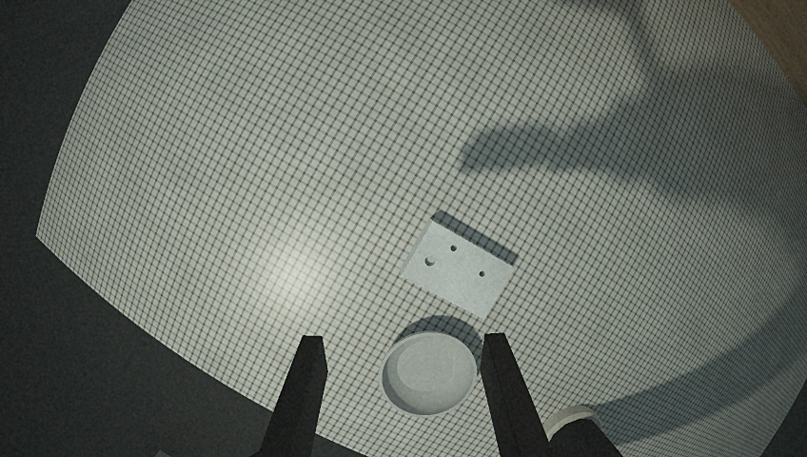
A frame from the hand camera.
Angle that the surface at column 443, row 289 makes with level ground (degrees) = 0
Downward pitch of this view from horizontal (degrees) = 83
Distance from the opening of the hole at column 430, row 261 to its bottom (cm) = 0.7
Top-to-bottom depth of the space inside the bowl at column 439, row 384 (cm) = 2.4
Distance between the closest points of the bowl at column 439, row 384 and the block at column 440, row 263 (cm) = 2.9
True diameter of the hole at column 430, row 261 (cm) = 1.0
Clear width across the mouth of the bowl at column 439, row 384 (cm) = 9.3
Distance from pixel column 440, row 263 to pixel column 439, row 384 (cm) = 14.1
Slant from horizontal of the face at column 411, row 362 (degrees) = 0
